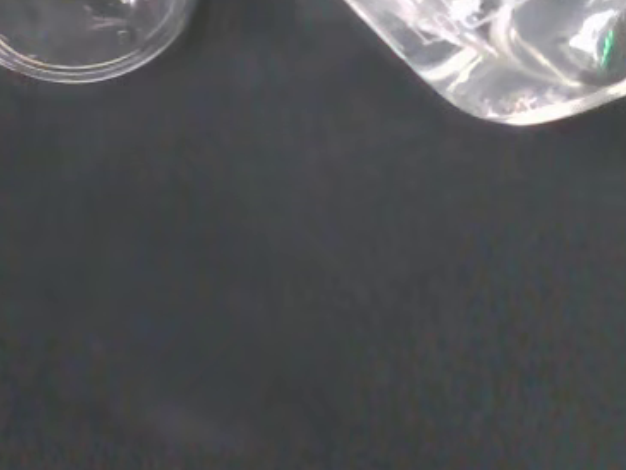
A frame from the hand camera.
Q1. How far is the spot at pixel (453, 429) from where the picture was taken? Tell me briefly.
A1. The spot at pixel (453, 429) appears at a camera distance of 23.9 centimetres.

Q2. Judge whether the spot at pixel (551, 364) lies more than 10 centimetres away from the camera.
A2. Yes.

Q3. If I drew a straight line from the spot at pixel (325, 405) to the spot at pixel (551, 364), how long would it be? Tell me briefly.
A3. distance from the spot at pixel (325, 405) to the spot at pixel (551, 364) is roughly 5.3 centimetres

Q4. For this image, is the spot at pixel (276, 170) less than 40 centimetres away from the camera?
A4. Yes.

